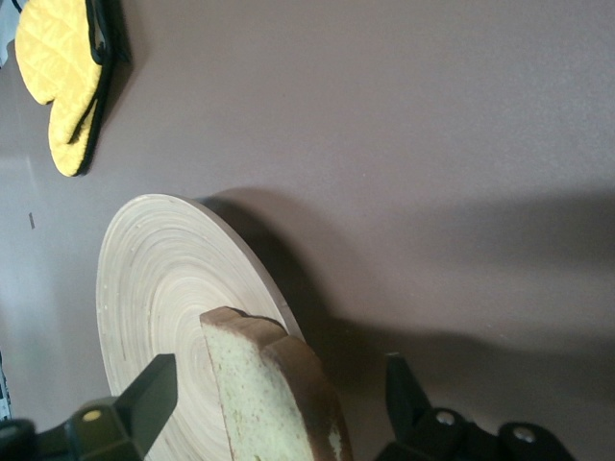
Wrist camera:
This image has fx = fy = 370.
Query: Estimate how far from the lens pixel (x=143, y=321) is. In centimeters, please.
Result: 36.2 cm
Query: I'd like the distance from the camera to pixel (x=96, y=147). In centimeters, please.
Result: 44.1 cm
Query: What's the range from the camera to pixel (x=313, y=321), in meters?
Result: 0.242 m
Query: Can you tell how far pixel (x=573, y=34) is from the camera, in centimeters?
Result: 13.6 cm
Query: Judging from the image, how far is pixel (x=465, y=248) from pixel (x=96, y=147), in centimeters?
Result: 43.7 cm
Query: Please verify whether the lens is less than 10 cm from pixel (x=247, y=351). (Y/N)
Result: N
